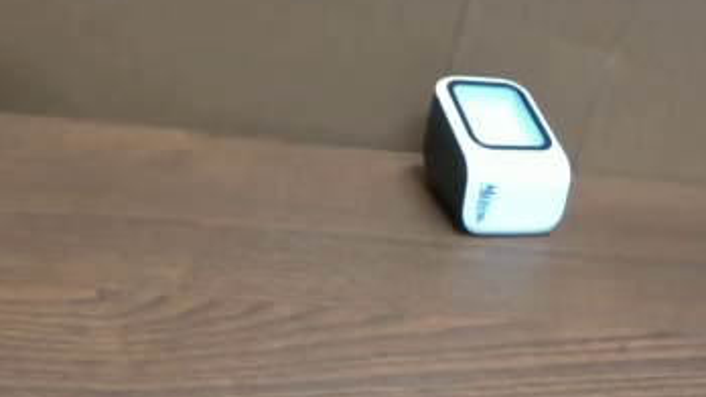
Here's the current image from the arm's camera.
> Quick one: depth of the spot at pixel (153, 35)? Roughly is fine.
0.59 m
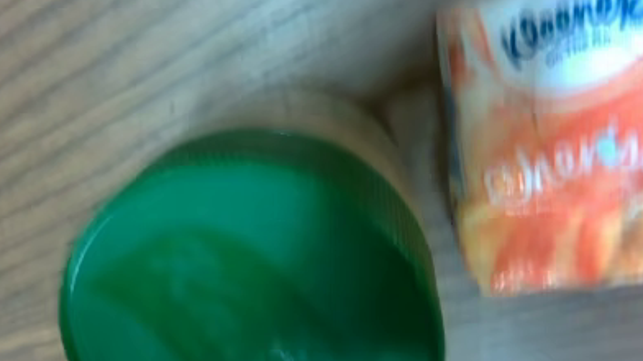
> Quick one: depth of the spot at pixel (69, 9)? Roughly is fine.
0.15 m
